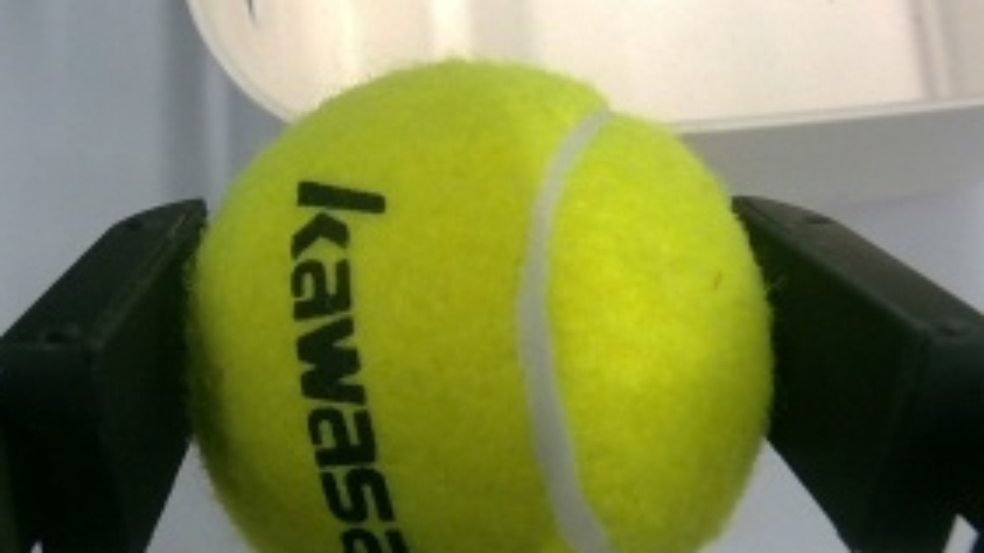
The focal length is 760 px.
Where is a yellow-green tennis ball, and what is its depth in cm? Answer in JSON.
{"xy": [481, 313], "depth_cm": 7.0}
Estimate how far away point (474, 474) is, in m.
0.071
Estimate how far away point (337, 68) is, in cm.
27.4
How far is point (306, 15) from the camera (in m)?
0.274
